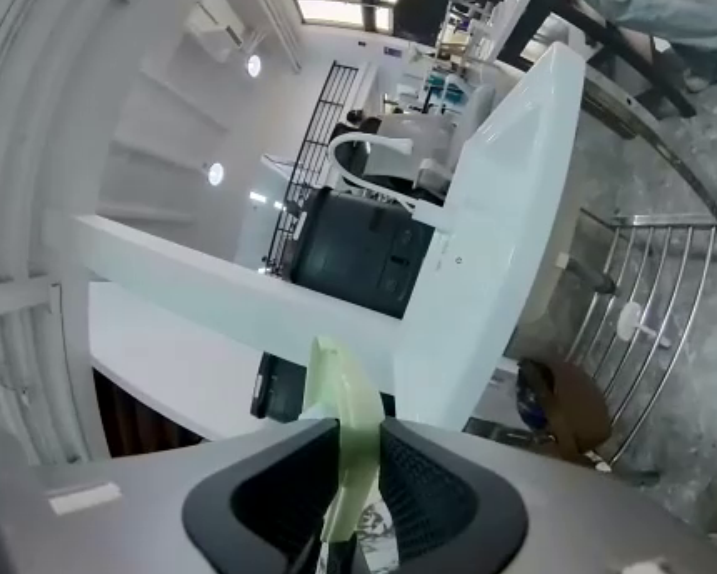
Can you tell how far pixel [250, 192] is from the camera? 555.9cm
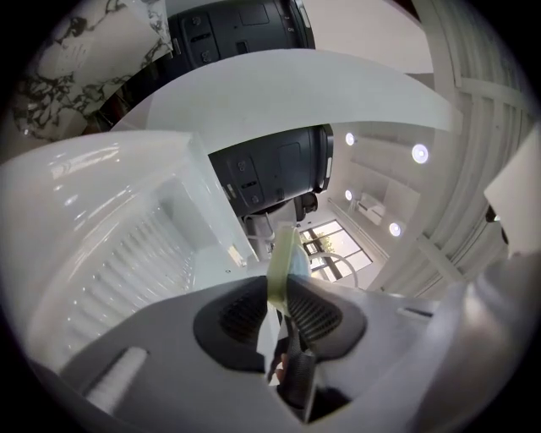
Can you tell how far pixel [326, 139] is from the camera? 53.6cm
